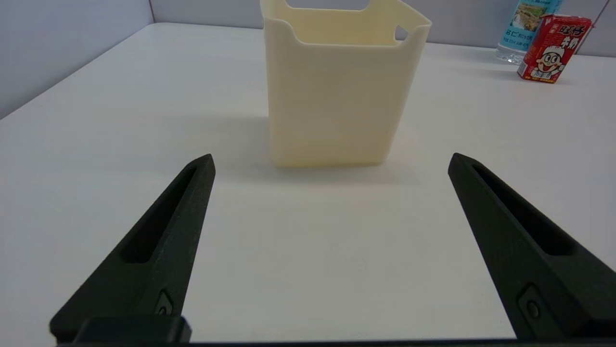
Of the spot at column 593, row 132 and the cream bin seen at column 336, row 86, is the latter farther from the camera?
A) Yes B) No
B) No
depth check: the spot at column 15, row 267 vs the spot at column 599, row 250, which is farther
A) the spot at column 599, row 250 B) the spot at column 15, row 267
A) the spot at column 599, row 250
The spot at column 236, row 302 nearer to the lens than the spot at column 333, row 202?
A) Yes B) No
A) Yes
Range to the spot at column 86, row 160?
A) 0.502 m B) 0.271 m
B) 0.271 m
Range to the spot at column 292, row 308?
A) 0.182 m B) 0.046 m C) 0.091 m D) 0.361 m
A) 0.182 m
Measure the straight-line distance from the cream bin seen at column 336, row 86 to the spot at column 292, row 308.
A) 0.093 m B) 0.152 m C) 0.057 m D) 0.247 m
B) 0.152 m
